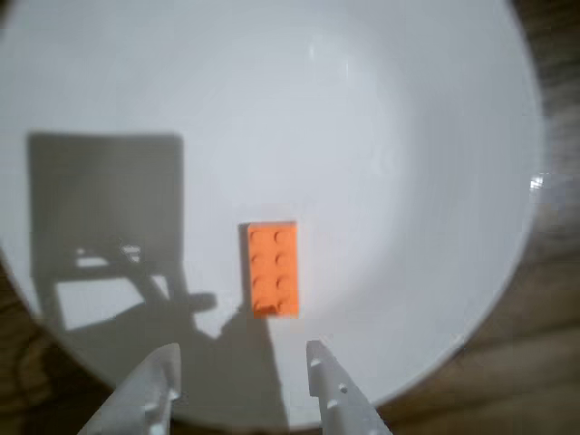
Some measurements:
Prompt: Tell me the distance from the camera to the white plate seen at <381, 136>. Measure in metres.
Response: That's 0.121 m.

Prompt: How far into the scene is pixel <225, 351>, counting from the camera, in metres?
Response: Approximately 0.125 m.

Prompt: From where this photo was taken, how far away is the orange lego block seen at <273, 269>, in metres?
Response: It's roughly 0.117 m from the lens.

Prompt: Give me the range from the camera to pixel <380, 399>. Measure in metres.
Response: Estimated at 0.113 m.

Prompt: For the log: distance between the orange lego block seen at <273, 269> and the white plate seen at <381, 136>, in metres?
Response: Somewhere around 0.066 m.

